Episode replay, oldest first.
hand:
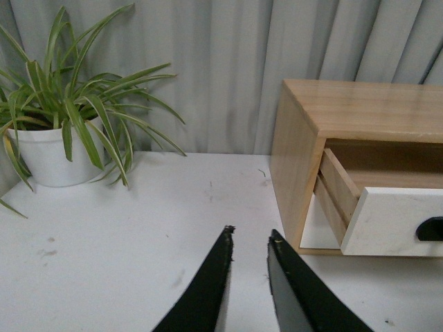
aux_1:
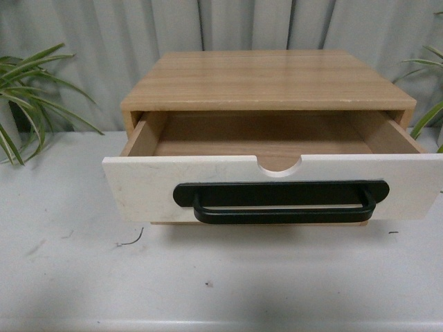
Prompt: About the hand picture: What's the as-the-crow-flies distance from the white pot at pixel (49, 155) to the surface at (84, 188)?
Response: around 3.7 in

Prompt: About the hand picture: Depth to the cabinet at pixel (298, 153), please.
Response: around 16.1 in

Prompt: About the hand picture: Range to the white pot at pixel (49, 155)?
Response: around 20.3 in

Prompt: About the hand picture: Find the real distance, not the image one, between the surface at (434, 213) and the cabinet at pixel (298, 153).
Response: around 7.5 in

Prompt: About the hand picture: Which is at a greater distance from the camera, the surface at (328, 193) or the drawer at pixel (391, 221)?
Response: the surface at (328, 193)

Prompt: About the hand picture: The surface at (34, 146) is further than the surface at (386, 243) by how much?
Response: around 9.0 in

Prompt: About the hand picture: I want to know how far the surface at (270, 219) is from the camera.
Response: around 20.1 in

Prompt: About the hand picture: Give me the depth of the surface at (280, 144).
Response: around 21.5 in

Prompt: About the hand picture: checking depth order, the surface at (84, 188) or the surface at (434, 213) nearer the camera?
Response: the surface at (434, 213)

